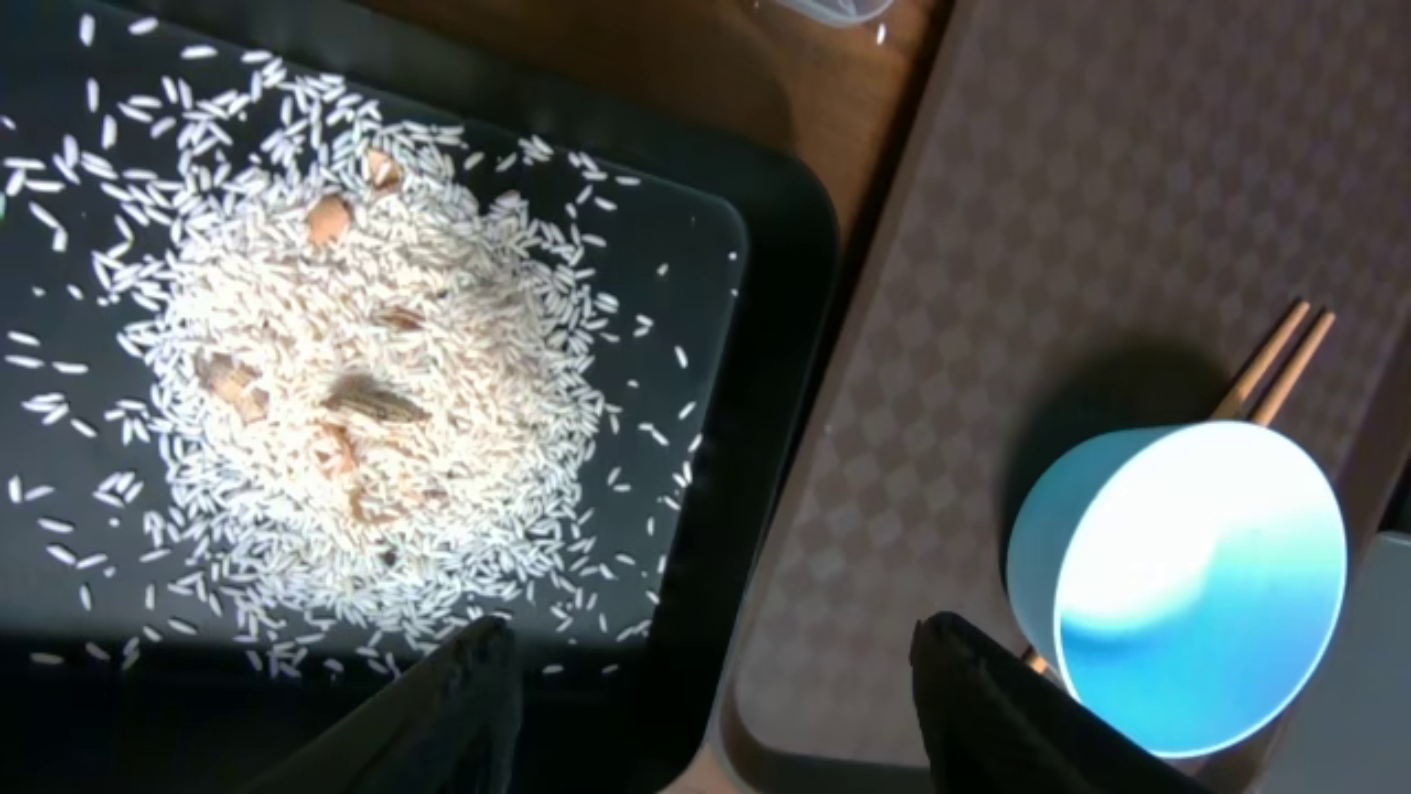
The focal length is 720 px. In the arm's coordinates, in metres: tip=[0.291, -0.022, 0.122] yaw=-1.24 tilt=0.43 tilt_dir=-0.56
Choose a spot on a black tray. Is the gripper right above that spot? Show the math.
Black tray: pixel (173, 731)
Going straight down, the gripper lands at: (565, 432)
Gap right in the image ≈ -0.106 m
Gap up in the image ≈ -0.071 m
Image right, in the arm's axes = (cos(yaw), sin(yaw)) = (cos(-1.24), sin(-1.24)) = (0.325, -0.946)
Image up, in the arm's axes = (-sin(yaw), cos(yaw)) = (0.946, 0.325)
Move = gap right · image right + gap up · image up = -0.106 · (0.325, -0.946) + (-0.071) · (0.946, 0.325) = (-0.102, 0.077) m
Target = tip + move = (0.291, -0.022) + (-0.102, 0.077) = (0.189, 0.055) m
Distance to move = √((-0.102)² + 0.077²) = 0.128 m
Lined up (within 0.02 m)? 0.128 ≥ 0.02, so no
